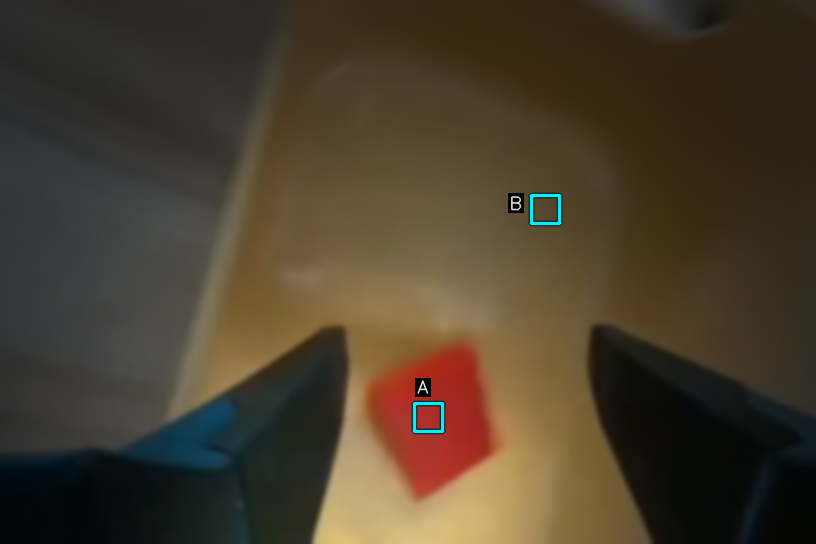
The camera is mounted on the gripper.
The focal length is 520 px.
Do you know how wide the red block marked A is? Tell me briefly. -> For the red block marked A, the width is 34 millimetres.
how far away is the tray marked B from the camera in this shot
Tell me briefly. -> In camera coordinates, the tray marked B has a depth of 178 millimetres.
